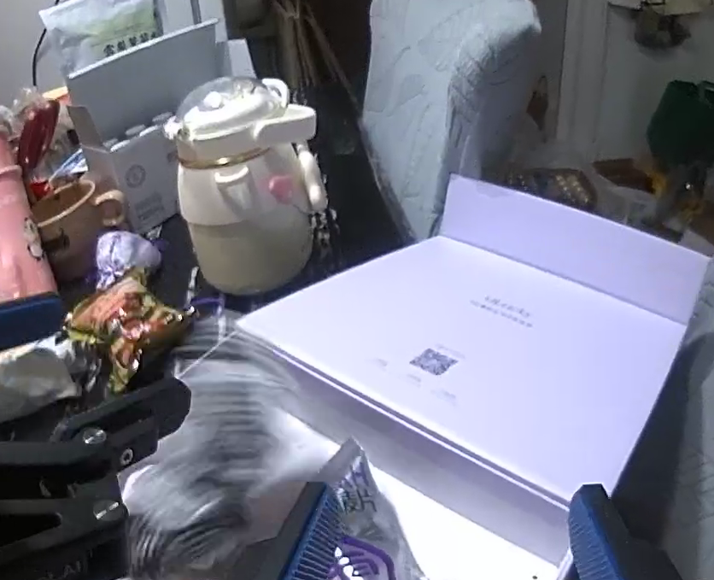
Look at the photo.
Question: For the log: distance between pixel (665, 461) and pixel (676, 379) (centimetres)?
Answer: 7.2

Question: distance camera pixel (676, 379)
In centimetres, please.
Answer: 37.9

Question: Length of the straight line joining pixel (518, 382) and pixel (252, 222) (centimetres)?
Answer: 21.9

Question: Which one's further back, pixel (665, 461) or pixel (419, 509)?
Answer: pixel (665, 461)

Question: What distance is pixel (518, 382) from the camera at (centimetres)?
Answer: 26.2

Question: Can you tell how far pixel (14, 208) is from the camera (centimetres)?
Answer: 39.8

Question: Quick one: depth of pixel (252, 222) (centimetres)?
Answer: 37.6

